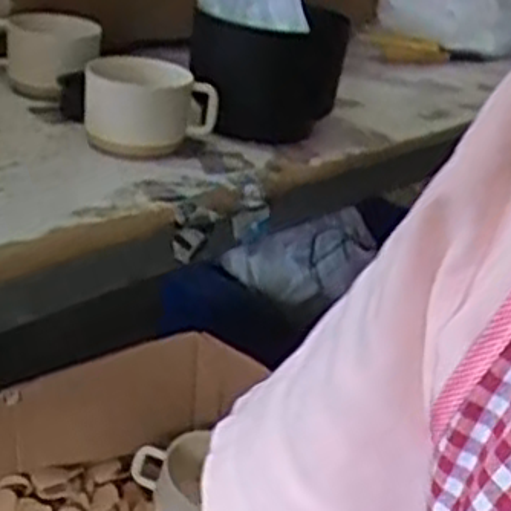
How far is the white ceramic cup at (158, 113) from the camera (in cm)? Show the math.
Opposite edges: (84, 107), (218, 107)
True size ≈ 11.8 cm
Apparent size = 218 − 84 = 134 px
Focal length ≈ 950 px
Distance from the camera = focal length × true size / apparent size = 950 × 11.8 / 134 = 83.7 cm
